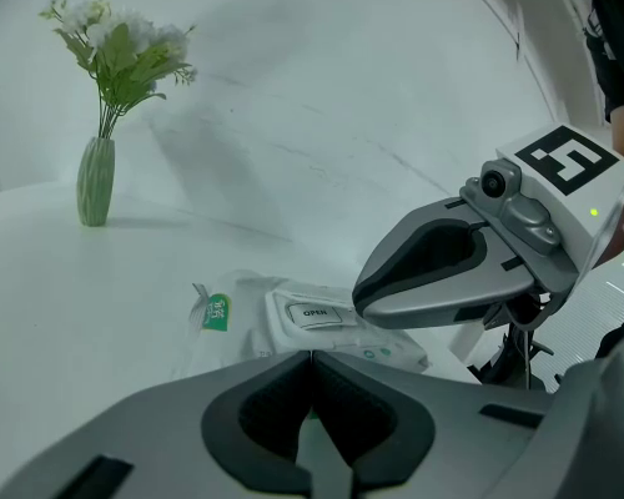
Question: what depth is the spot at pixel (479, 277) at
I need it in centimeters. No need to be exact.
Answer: 8

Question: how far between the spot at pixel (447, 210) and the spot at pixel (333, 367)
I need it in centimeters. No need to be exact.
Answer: 14

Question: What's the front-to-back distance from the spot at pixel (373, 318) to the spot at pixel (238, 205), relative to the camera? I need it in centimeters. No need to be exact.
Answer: 33

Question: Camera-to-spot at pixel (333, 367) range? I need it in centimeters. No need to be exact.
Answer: 9

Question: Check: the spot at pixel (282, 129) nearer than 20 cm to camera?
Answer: no

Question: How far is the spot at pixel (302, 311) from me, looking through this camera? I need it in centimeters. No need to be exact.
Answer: 14

